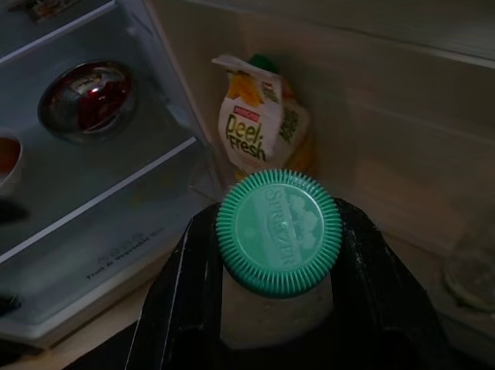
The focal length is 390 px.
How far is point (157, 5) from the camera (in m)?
0.31
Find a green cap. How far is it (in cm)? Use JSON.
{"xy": [279, 219], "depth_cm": 8.9}
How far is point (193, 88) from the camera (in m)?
0.37
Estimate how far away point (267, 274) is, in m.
0.08
